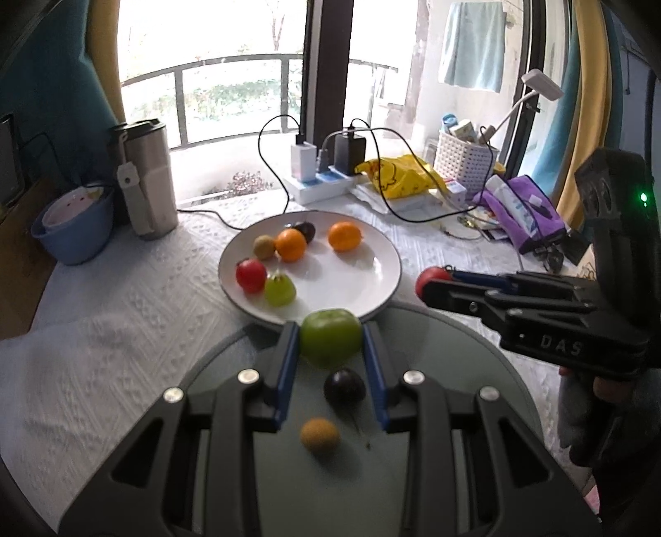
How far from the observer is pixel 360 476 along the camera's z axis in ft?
0.403

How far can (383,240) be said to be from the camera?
0.272 meters

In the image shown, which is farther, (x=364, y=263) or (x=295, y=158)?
(x=295, y=158)

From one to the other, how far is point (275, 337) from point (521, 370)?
0.239 m

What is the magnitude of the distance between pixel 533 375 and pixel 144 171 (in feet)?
1.600

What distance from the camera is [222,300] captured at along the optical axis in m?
0.232

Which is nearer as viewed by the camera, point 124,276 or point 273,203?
point 124,276

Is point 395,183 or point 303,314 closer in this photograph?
point 303,314

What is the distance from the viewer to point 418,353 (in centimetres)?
19.8

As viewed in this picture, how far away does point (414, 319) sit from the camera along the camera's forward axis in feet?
0.742

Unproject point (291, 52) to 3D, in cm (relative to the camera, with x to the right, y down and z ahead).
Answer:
(-8.0, -45.9, 39.2)

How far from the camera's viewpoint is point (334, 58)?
1.123 feet

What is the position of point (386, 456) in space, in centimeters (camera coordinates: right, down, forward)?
(3.9, 12.9, 13.4)

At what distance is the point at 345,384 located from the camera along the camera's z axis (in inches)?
6.07

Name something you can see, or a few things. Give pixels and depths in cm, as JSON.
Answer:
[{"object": "green apple", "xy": [331, 338], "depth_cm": 10.9}, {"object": "white plate", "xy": [387, 264], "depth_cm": 25.2}]

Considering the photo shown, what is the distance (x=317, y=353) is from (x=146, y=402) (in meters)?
0.161

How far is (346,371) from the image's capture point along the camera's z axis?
0.164m

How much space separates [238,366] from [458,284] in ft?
0.556
